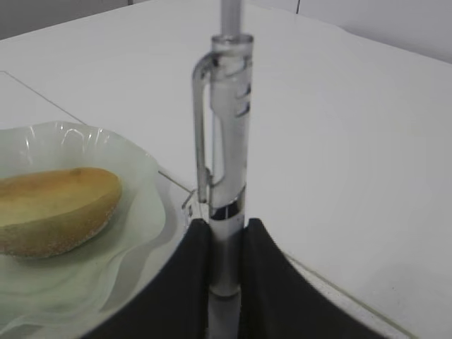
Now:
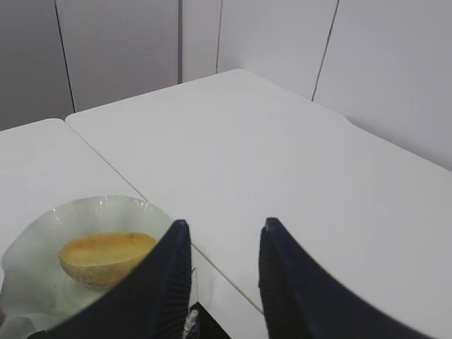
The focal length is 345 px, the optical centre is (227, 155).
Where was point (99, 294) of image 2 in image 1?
[39, 270]
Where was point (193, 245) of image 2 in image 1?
[176, 184]
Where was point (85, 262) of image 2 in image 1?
[0, 219]
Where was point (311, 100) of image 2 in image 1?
[296, 13]
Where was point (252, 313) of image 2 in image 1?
hidden
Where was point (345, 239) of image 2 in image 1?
[376, 153]
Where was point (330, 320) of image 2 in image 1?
on the gripper
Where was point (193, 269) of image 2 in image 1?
[182, 214]
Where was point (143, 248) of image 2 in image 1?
[98, 188]
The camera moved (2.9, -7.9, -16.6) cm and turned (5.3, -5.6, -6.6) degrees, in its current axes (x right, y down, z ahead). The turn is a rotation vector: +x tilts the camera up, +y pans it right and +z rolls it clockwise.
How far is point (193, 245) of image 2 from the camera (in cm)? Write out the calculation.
Same point in image 1: (176, 184)
Lens distortion: small
Corrected for the turn = (176, 184) rotated by (-5.3, 5.6, 6.6) degrees = (205, 212)
Parallax in y = 212 - 245 = -33 px
Pixels from centre = 212 - 155 = 57 px
Depth = (focal length · move down - pixels from centre · move ahead) / parallax = (345 · (-7.9) - 57 · (-16.6)) / (-33) = (-2725.5 - (-946.2)) / (-33) = -1779.3 / (-33) = 53.9 cm
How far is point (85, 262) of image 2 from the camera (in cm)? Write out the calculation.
Same point in image 1: (0, 219)
Lens distortion: small
Corrected for the turn = (0, 219) rotated by (-5.3, 5.6, 6.6) degrees = (35, 224)
Parallax in x = 35 - 85 = -50 px
Pixels from centre = 35 - 227 = -192 px
Depth = (focal length · move right - pixels from centre · move ahead) / parallax = (345 · 2.9 - (-192) · (-16.6)) / (-50) = (1000.5 - 3187.2) / (-50) = -2186.7 / (-50) = 43.7 cm
